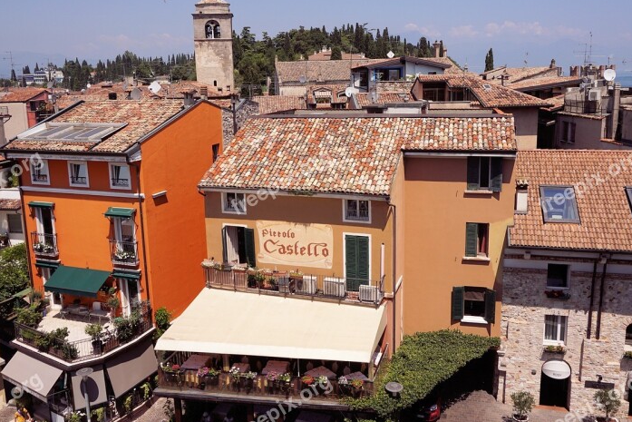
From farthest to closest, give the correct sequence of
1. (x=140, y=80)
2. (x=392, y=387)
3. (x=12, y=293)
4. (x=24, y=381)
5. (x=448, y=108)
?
(x=140, y=80)
(x=448, y=108)
(x=12, y=293)
(x=24, y=381)
(x=392, y=387)

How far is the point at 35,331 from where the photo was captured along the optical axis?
2490 centimetres

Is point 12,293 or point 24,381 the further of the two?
point 12,293

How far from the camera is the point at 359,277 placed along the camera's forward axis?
74.0 feet

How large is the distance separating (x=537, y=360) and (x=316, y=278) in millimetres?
9309

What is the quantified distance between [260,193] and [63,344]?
397 inches

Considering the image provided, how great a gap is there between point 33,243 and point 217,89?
1351 inches

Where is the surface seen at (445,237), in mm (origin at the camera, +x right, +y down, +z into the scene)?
(5101, 1035, 23776)

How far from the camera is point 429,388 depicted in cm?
2184

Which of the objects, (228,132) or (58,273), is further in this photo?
(228,132)

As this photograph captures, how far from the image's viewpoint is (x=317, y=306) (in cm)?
2248

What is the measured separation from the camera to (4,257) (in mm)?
31370

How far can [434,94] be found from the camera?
132 feet

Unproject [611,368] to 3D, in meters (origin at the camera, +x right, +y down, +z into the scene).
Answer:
(11.21, 5.98, 23.06)

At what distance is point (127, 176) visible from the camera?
25344 mm

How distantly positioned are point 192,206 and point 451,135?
1246 cm

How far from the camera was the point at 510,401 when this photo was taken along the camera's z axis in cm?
2460

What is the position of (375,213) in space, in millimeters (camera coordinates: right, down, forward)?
(2168, 98, 21850)

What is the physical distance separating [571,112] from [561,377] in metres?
20.8

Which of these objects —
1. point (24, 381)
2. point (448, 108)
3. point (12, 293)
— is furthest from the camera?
point (448, 108)

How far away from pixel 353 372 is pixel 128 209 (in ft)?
38.0

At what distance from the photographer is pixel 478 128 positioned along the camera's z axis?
23.3 meters

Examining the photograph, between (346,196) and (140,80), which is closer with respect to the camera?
(346,196)
